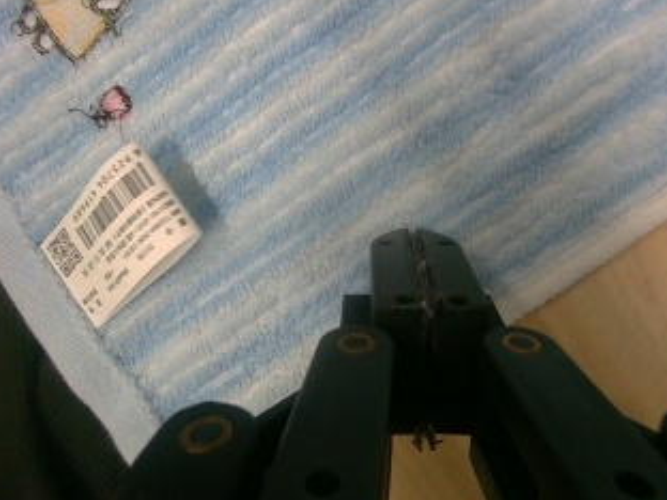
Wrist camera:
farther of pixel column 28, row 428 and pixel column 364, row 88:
pixel column 28, row 428
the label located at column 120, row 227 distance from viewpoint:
13.9cm
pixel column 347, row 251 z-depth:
13.8cm
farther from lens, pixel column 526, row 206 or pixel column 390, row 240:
pixel column 526, row 206
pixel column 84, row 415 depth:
15.9cm
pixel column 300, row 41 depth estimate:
13.9cm
